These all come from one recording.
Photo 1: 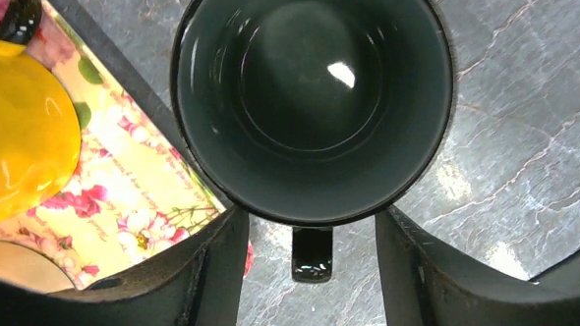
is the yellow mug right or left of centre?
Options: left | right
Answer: left
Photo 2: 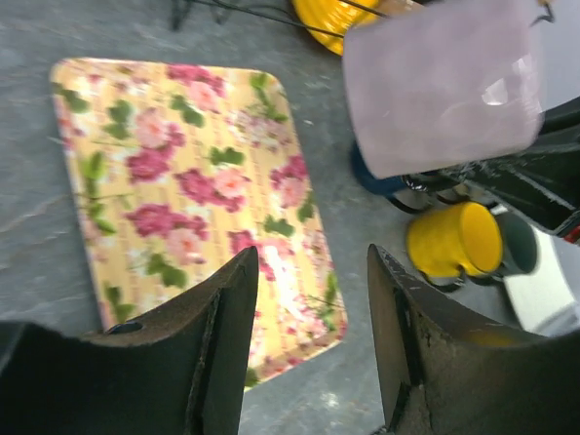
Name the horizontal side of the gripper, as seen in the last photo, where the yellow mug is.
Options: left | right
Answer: right
